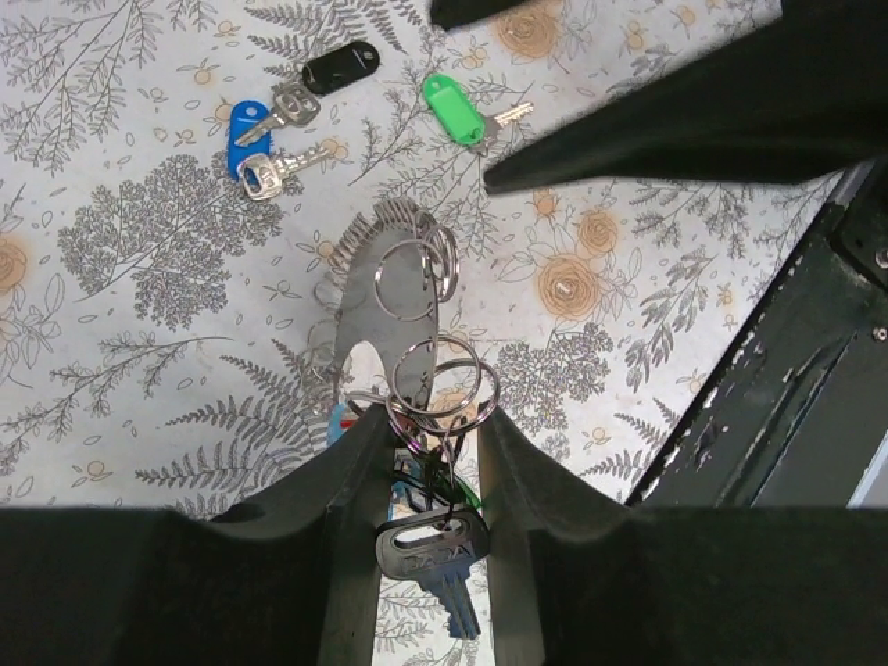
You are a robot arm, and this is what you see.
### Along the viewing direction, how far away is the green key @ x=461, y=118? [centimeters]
32 cm

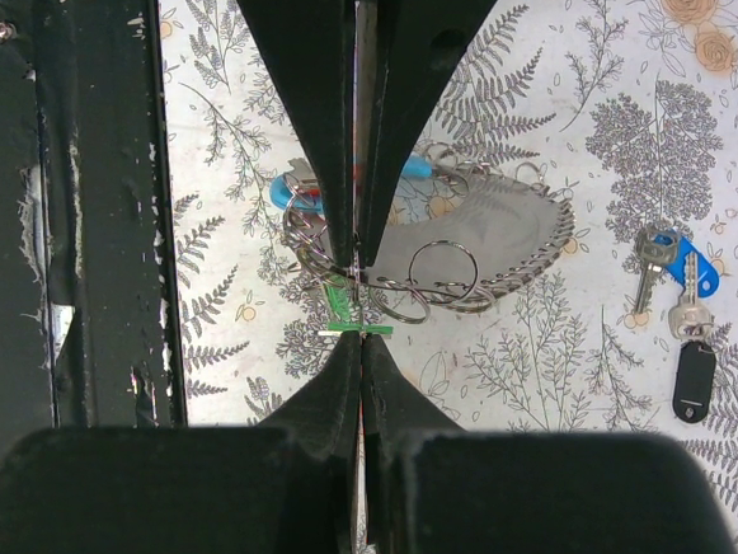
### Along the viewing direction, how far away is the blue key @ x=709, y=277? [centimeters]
30 cm

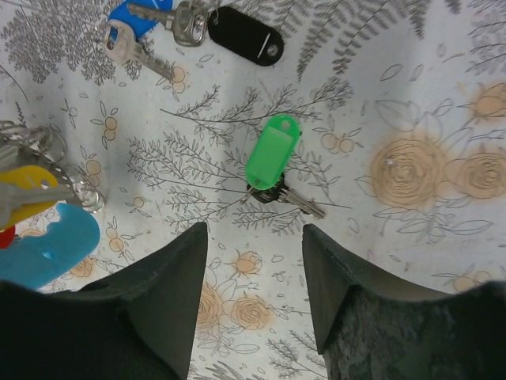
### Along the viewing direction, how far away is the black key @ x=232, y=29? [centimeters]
18 cm

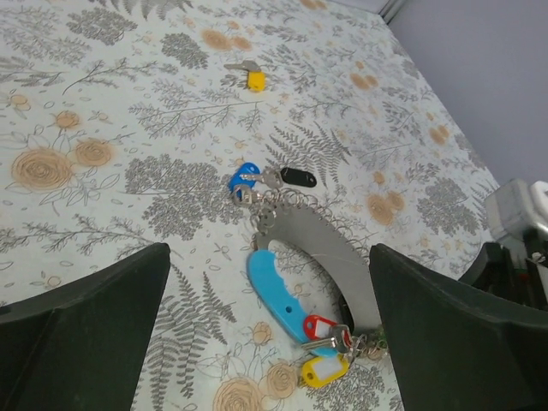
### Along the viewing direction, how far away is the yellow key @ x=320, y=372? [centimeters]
28 cm

